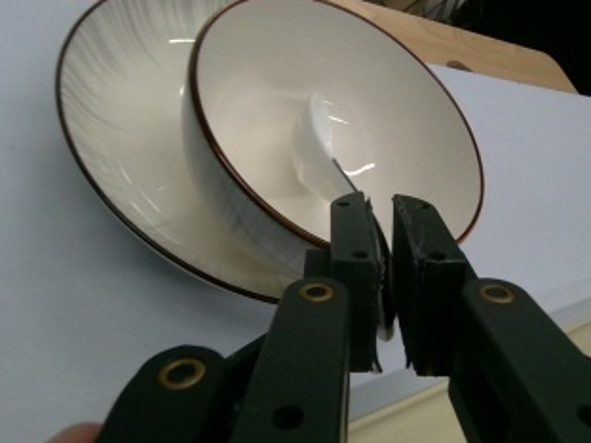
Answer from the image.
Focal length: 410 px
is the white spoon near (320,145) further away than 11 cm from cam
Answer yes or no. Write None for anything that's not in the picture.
Yes.
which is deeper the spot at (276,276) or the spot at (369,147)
The spot at (369,147).
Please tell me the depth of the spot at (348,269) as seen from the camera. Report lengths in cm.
8.0 cm.
